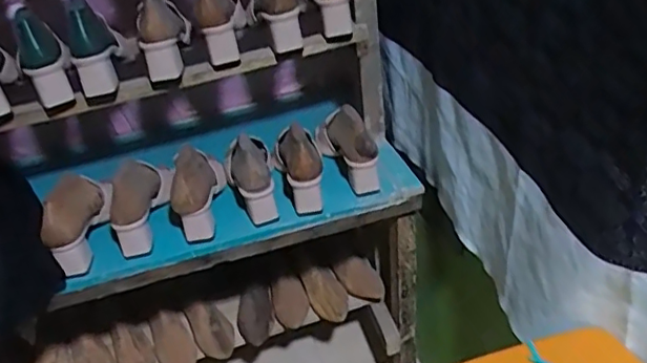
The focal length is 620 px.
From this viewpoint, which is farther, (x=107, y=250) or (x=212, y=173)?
(x=212, y=173)

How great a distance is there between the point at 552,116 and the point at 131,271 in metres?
0.648

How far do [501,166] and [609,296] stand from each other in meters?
0.239

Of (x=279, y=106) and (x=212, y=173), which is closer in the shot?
(x=212, y=173)

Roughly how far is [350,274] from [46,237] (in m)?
0.696

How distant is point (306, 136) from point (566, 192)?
503 millimetres

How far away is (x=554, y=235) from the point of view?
0.672 metres

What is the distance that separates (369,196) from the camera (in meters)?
1.089

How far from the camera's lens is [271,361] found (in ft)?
5.000

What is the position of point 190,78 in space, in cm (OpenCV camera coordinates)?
(-21.9, -17.1, 101.9)

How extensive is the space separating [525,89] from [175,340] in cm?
89.5

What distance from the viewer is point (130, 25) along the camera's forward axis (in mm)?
1325

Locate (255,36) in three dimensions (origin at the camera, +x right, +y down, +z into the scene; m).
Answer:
(-0.128, -0.274, 1.162)

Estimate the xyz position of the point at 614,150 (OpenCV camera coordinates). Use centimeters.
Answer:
(26.3, -2.8, 55.7)

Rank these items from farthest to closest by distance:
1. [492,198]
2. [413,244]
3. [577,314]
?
1. [413,244]
2. [492,198]
3. [577,314]

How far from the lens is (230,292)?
55.54 inches

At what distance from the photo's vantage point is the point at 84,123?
3.589 ft

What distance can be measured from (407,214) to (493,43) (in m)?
0.416

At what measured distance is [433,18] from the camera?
1015 mm

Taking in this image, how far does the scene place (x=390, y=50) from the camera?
121.3cm

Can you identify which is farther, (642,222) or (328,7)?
(328,7)

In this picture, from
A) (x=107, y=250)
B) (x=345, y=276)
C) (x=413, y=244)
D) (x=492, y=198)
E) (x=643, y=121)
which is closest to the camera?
(x=643, y=121)

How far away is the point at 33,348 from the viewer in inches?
50.46
